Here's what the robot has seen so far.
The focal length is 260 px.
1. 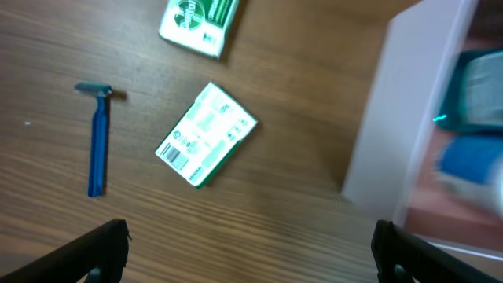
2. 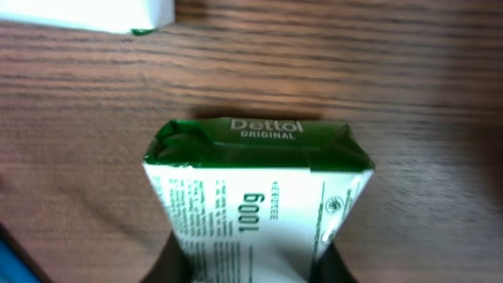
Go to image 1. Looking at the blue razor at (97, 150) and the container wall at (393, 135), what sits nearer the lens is the container wall.
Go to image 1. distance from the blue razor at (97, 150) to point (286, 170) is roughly 19.2 centimeters
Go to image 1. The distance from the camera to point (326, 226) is 28.0 centimeters.
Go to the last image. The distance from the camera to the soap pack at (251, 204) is 6.3 centimeters.
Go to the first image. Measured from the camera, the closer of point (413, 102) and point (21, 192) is point (413, 102).
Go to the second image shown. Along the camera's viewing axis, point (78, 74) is 7.9 centimeters out.
